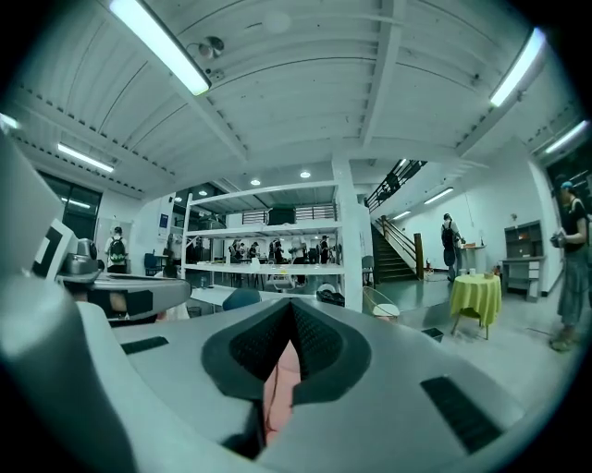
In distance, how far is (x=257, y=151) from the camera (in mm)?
2059

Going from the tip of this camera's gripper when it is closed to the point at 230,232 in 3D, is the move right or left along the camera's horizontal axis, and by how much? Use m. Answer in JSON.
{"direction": "left", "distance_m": 0.650}

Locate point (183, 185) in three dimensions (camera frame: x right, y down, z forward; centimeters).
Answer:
(-231.8, -98.8, 241.6)

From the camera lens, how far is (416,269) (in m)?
2.945

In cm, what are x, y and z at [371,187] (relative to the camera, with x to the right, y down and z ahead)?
(398.3, -225.9, 644.1)

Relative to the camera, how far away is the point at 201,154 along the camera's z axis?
6.370ft

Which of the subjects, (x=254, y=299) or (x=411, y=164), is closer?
(x=254, y=299)

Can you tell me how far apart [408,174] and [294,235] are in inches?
162.50

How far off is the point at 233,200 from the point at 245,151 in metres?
0.990

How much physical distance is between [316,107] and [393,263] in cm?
403.0

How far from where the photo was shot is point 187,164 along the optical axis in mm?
2119

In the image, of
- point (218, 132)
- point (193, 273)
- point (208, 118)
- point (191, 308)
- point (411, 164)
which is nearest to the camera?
point (208, 118)

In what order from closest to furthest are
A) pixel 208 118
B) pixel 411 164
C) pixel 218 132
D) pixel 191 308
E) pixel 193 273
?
pixel 208 118
pixel 218 132
pixel 191 308
pixel 411 164
pixel 193 273

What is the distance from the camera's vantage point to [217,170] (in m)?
2.220

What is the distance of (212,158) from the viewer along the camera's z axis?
2.089 metres

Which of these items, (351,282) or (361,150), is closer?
(351,282)

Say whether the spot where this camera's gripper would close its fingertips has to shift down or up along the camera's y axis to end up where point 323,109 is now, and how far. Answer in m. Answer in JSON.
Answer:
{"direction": "up", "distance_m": 1.533}

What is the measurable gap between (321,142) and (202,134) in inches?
69.25

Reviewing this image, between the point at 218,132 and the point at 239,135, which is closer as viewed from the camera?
the point at 218,132

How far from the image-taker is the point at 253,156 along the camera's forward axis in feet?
6.814

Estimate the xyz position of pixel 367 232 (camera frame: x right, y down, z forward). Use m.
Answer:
(1.777, 0.009, 3.118)

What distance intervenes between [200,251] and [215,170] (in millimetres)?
3998

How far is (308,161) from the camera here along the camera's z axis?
200.5 cm

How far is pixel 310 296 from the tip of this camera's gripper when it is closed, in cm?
166.6

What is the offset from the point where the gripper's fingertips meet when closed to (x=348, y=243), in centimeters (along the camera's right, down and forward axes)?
(60.3, 7.2, 135.4)

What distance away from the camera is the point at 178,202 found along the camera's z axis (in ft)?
14.462

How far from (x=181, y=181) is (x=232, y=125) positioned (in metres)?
1.843
